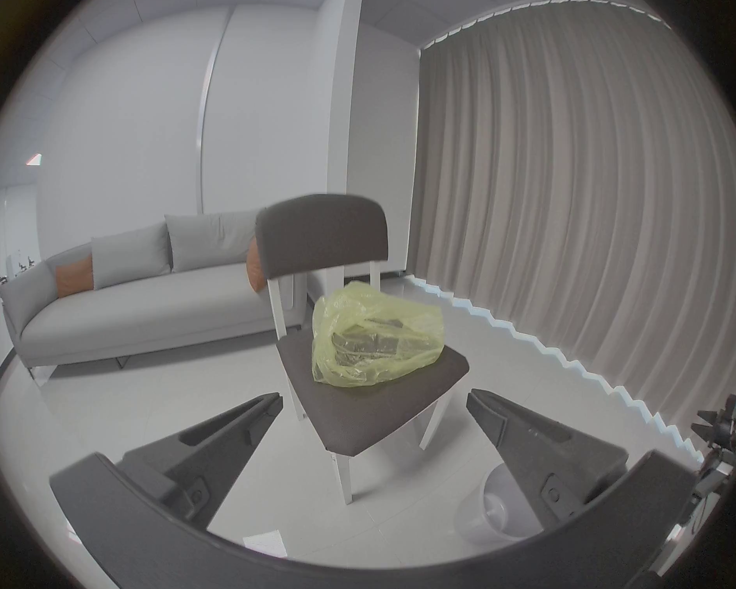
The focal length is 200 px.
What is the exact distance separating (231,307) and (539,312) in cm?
193.9

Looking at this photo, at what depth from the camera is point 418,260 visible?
7.331 feet

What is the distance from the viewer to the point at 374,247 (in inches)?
23.74

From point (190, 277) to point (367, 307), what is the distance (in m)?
1.222

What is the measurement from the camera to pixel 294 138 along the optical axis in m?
1.223

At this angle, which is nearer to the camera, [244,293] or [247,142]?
[244,293]

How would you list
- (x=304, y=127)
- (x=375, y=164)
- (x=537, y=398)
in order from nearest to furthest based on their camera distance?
(x=537, y=398) < (x=304, y=127) < (x=375, y=164)

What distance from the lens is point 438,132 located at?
5.286 feet

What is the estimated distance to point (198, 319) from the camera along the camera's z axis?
2.707 ft

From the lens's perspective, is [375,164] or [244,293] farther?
[375,164]

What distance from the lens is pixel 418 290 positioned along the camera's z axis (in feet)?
6.911

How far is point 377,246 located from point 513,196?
138.2 cm

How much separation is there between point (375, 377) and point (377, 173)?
6.513 ft

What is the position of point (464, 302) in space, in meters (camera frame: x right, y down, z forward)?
(0.904, 0.076, 1.782)

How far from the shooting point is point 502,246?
4.602 ft

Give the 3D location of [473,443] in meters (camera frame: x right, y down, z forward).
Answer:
(0.411, 0.582, 0.622)

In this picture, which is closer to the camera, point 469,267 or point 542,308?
point 542,308

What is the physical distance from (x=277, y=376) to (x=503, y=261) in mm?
1732

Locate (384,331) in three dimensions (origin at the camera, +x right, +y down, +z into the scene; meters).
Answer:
(0.034, 0.074, 0.399)

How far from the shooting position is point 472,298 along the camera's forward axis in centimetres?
167.1

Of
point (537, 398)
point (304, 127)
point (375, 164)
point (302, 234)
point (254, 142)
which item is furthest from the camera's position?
point (375, 164)

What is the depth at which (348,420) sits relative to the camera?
30.6 cm

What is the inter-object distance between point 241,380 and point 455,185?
212.8cm
